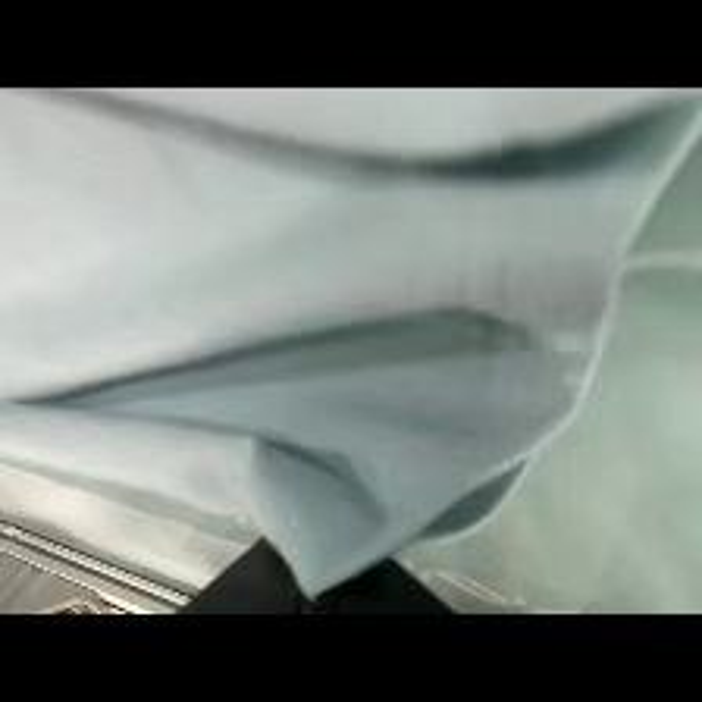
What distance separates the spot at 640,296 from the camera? 141 millimetres
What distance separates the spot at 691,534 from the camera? 179 millimetres
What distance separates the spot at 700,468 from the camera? 163 millimetres
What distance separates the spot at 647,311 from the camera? 142 millimetres
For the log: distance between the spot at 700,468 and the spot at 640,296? 48 millimetres
